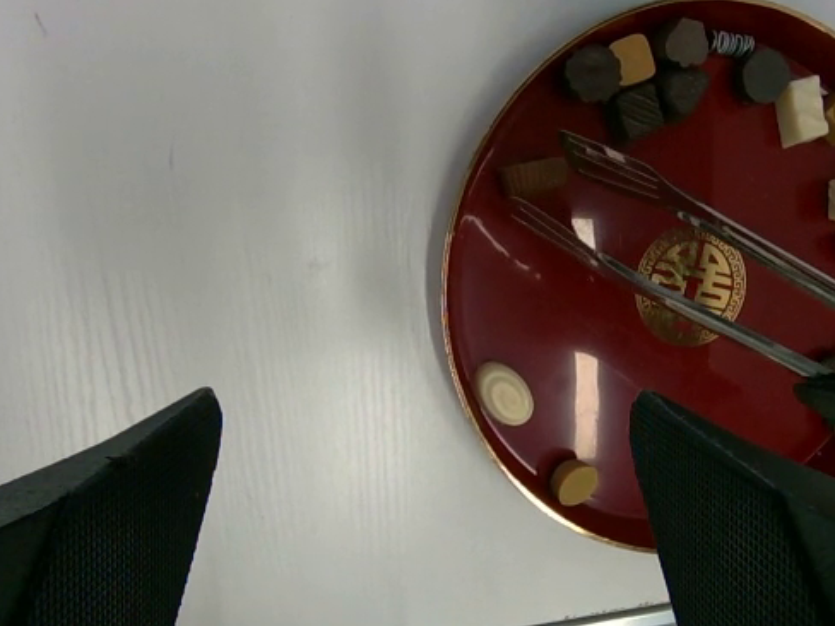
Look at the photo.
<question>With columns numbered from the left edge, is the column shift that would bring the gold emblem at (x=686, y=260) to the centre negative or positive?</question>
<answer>Negative</answer>
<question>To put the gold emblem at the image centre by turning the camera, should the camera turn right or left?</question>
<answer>Right</answer>
